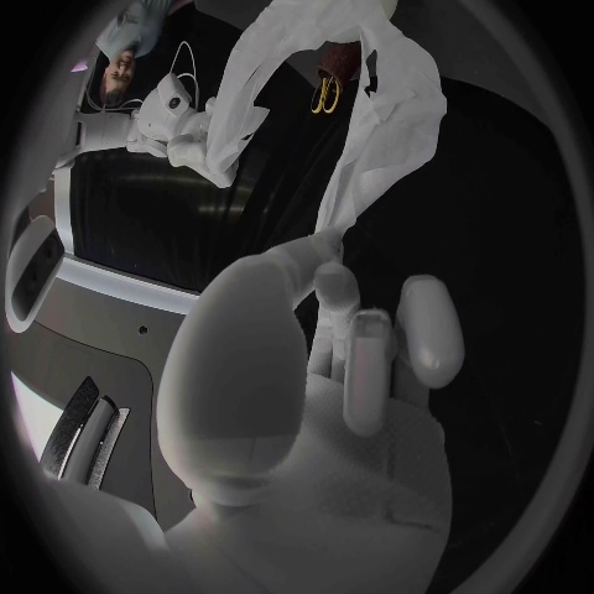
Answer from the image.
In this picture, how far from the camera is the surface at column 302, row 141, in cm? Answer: 97.4 cm
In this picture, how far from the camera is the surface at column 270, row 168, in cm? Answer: 110.7 cm
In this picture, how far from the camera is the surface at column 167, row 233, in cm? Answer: 102.9 cm
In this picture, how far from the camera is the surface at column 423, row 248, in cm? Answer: 39.6 cm
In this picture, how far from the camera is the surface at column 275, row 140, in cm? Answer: 100.1 cm
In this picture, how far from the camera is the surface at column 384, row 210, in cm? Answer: 50.7 cm
